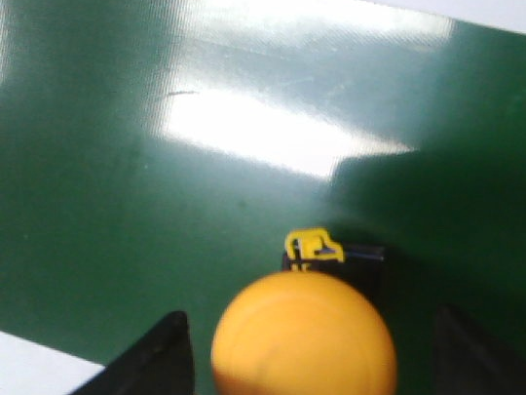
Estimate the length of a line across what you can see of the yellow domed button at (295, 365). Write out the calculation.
Physical size ≈ 4.0 cm
Endpoints: (212, 365), (395, 365)
Size in pixels = 395 − 212 = 183 px
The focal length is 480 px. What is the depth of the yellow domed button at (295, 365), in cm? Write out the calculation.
Distance from the camera = focal length × physical size ÷ size in pixels = 480 × 4.0 ÷ 183 = 10.5 cm
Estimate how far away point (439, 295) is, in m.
0.163
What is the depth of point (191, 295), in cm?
17.7
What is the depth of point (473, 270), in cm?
16.0
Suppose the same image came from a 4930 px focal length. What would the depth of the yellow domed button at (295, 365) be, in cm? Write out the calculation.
Distance from the camera = focal length × physical size ÷ size in pixels = 4930 × 4.0 ÷ 183 = 107.8 cm
